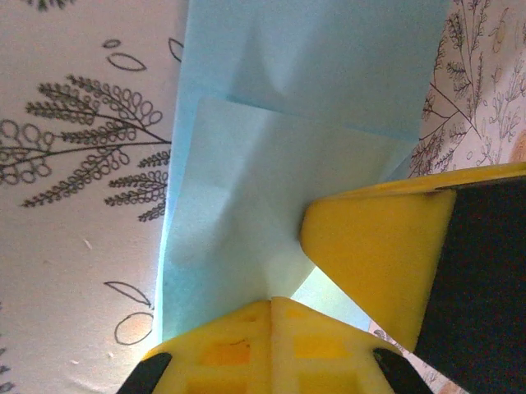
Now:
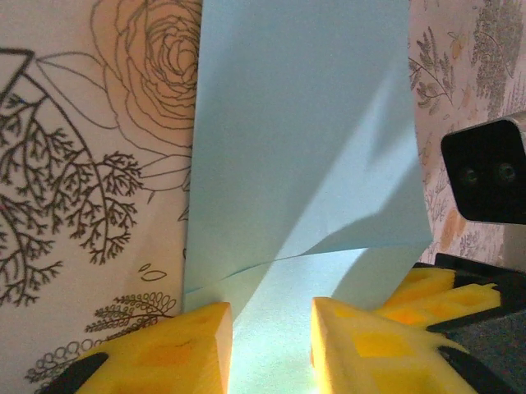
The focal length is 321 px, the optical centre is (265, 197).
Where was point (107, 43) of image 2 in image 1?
out of view
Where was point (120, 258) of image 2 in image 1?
[71, 14]
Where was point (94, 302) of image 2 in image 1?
[35, 69]
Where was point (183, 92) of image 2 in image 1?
out of view
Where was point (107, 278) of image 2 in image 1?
[53, 38]
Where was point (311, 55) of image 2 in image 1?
out of view
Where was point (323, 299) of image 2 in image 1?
moved
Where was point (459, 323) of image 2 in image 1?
moved
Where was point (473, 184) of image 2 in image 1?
out of view
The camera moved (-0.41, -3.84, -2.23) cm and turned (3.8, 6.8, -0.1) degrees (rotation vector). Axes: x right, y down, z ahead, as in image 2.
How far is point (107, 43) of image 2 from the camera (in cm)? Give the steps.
In image 1: out of view, so can't triangulate
Depth by eye ≈ 5.8 cm
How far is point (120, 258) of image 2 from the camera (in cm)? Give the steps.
In image 1: (71, 14)
Lens distortion: small
With the camera's turn undone = (71, 14) rotated by (-3.8, -6.8, 0.1) degrees = (24, 27)
Parallax in y = 27 − 258 = -231 px
Pixels from centre = 27 − 197 = -170 px
Depth = (focal length × move down − pixels from centre × move ahead) ÷ parallax = (321 × (-3.84) − (-170) × (-2.23)) ÷ (-231) = (-1232.64 − 379.1) ÷ (-231) = -1611.74 ÷ (-231) = 7.0 cm
